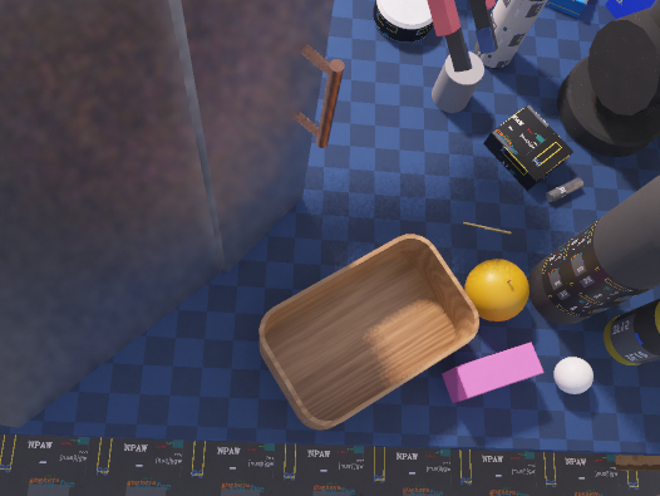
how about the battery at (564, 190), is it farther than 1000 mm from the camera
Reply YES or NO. NO
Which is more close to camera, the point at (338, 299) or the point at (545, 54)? The point at (338, 299) is closer to the camera.
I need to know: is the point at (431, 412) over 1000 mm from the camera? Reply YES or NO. NO
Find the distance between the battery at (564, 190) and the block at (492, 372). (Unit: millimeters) Looks like 278 mm.
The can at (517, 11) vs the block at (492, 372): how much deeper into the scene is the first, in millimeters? The can at (517, 11) sits 104 mm further back.
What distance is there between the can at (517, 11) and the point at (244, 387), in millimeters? About 552 mm.
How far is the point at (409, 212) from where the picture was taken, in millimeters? It's about 771 mm away.
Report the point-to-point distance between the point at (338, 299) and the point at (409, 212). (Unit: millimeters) About 148 mm apart.
